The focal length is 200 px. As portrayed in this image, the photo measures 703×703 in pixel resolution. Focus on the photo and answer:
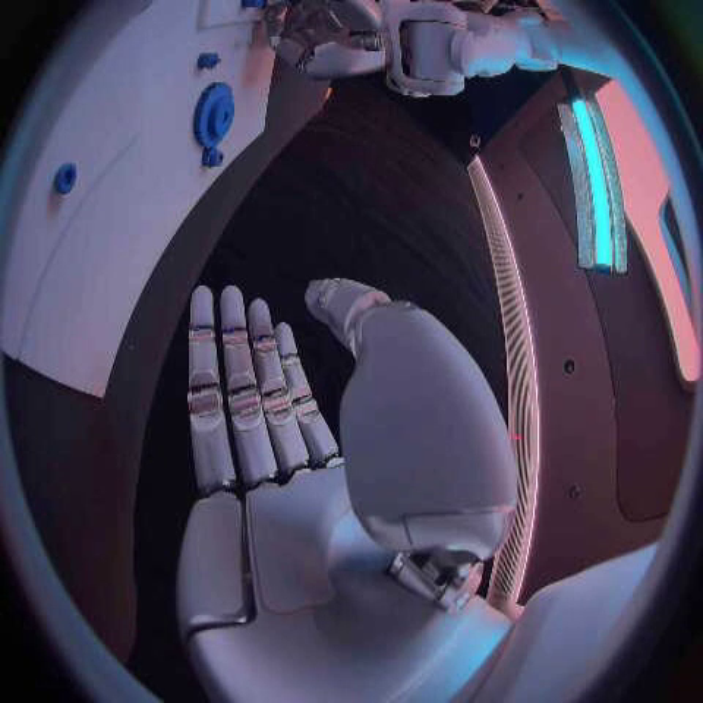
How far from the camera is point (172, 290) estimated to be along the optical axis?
20.1cm

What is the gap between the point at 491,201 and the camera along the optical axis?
1.37 meters

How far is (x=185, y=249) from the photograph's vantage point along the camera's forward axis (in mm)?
202

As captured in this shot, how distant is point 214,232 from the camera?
265 mm

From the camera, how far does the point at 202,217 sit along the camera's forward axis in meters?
0.21

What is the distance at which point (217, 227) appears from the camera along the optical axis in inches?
10.56

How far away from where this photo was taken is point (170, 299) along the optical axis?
0.669 ft

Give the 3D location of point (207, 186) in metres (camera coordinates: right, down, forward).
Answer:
(-0.181, -0.172, 0.185)

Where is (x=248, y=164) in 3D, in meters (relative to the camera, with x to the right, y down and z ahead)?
(-0.178, -0.272, 0.271)

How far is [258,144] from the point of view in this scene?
0.27 m

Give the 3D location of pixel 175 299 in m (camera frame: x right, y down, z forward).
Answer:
(-0.244, -0.059, 0.215)

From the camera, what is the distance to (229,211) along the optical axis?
0.937 ft
